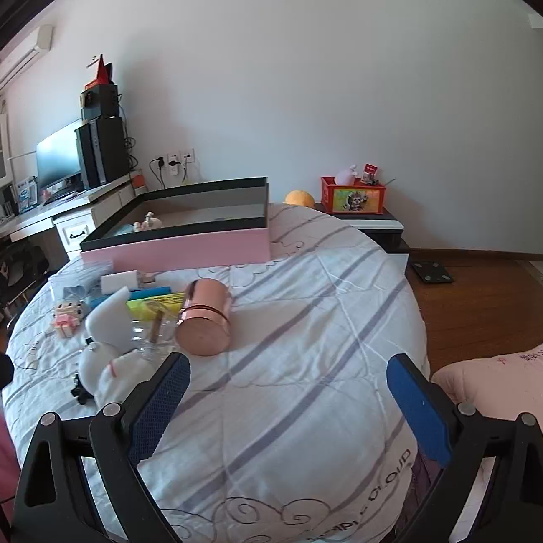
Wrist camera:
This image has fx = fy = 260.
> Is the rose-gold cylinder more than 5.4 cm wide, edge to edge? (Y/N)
N
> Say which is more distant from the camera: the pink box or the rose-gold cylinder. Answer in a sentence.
For the pink box versus the rose-gold cylinder, the deeper object is the pink box.
